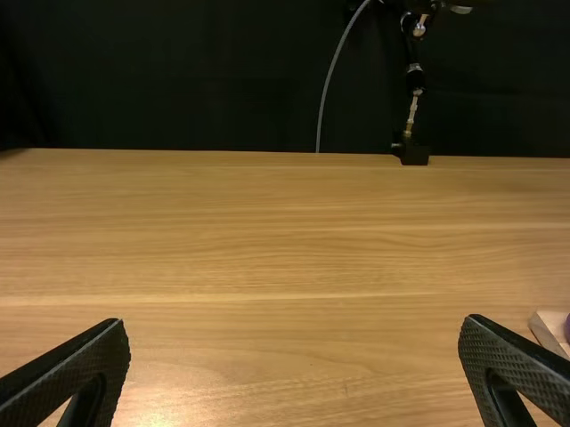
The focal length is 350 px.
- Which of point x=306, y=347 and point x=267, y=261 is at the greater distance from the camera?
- Point x=267, y=261.
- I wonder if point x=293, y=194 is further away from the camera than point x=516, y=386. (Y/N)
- Y.
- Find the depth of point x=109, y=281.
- ~0.315 m.
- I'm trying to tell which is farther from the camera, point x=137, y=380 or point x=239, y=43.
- Point x=239, y=43.
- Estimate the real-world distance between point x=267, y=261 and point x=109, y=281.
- ~0.147 m.
